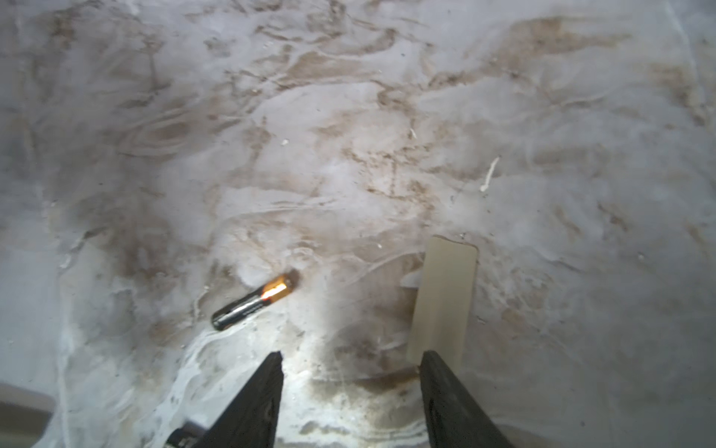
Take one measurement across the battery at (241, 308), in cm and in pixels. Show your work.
Actual size ≈ 4.6 cm
Opposite edges: (212, 325), (293, 280)
Apparent size = √((293 − 212)² + (325 − 280)²) = 93 px
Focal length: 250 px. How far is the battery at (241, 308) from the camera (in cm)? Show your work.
Depth = focal length × actual size ÷ apparent size = 250 × 4.6 ÷ 93 = 12.4 cm
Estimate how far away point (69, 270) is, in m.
0.15
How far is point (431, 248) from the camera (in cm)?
12.6
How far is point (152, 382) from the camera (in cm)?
13.8
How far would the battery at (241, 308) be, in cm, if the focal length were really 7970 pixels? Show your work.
Depth = focal length × actual size ÷ apparent size = 7970 × 4.6 ÷ 93 = 394.2 cm
